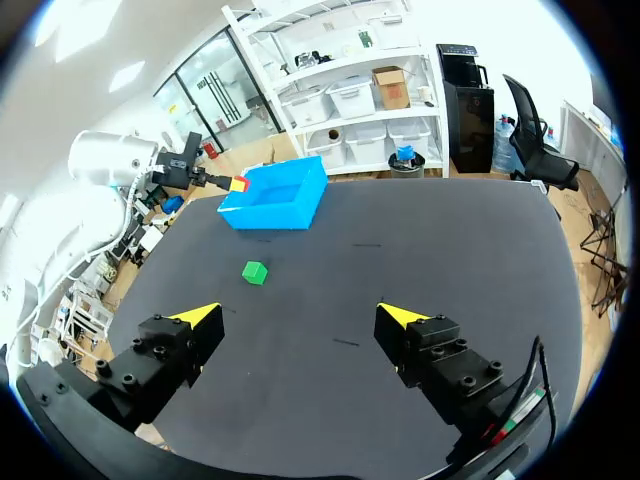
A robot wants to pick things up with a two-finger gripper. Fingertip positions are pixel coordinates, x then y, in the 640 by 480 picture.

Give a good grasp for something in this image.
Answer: [[254, 291], [261, 260]]

